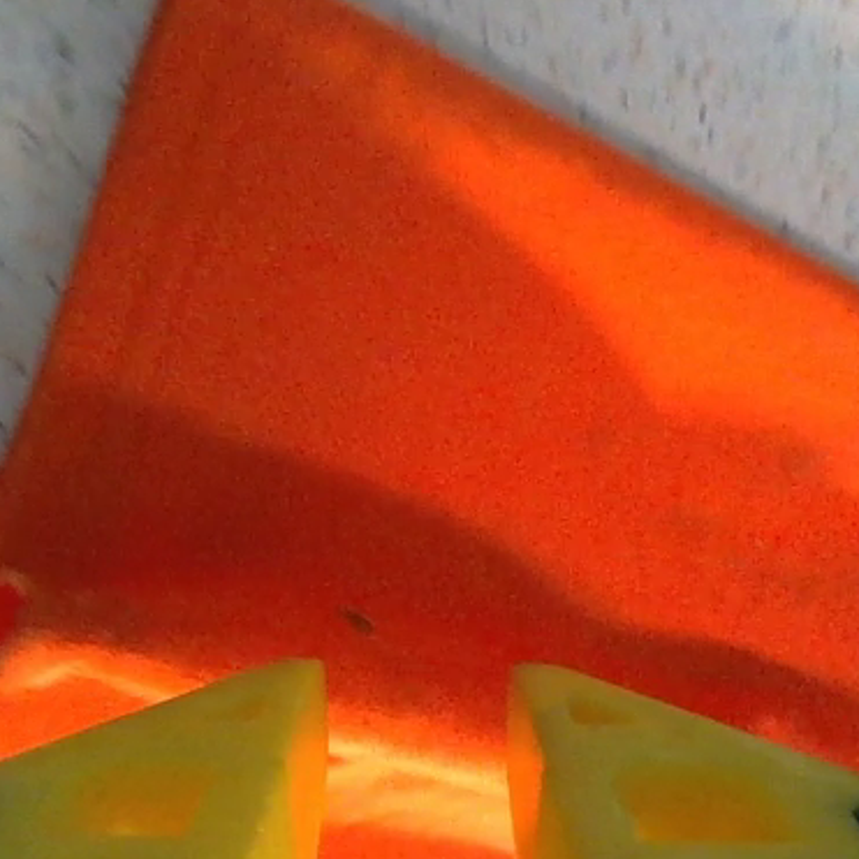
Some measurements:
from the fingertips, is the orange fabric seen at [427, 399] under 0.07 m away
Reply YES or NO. NO
